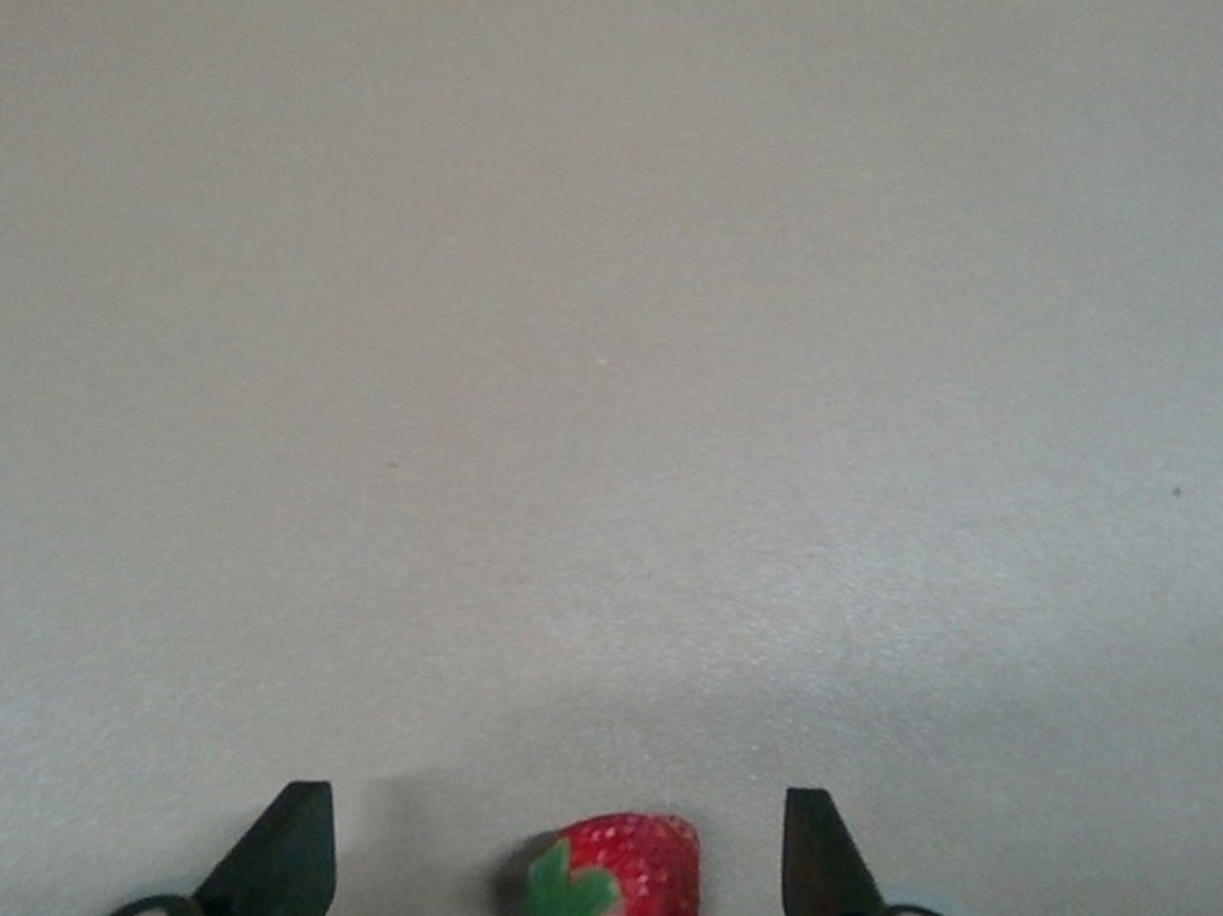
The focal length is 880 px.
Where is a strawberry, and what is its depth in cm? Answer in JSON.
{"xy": [614, 885], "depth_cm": 14.3}
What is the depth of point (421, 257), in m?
0.20
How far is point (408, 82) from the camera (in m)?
0.21
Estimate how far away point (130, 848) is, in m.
0.16
